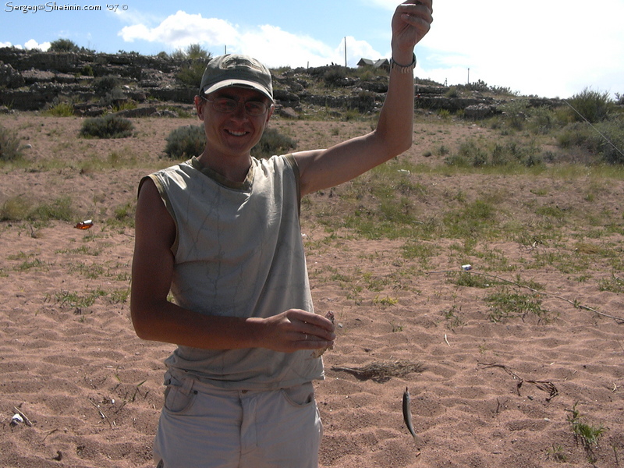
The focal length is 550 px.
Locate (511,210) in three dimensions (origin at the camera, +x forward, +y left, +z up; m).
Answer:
(10.50, -3.82, 0.44)

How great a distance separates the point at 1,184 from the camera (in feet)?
33.3

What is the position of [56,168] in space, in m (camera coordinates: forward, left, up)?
(11.37, 5.30, 1.35)

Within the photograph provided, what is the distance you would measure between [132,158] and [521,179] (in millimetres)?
9538

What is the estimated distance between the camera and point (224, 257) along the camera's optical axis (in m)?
1.49

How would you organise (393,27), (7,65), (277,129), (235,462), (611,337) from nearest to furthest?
1. (235,462)
2. (393,27)
3. (611,337)
4. (277,129)
5. (7,65)

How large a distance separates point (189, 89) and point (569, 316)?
23972 mm

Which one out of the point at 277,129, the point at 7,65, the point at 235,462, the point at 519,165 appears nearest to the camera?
the point at 235,462

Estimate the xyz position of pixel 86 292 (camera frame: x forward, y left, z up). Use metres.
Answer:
(5.62, 2.31, -0.60)

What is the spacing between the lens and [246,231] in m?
1.52

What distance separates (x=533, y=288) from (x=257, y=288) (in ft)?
16.4

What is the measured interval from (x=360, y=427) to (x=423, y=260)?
4.12m

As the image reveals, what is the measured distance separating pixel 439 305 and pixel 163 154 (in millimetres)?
11416

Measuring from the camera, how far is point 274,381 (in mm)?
1537

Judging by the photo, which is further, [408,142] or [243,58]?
[408,142]

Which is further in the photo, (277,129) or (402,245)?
(277,129)

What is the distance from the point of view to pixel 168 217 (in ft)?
4.69

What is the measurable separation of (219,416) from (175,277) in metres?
0.40

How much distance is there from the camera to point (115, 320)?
16.1 ft

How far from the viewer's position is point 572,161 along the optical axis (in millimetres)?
16234

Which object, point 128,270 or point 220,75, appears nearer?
point 220,75

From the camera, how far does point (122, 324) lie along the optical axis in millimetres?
4848

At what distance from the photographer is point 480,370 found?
3936 millimetres
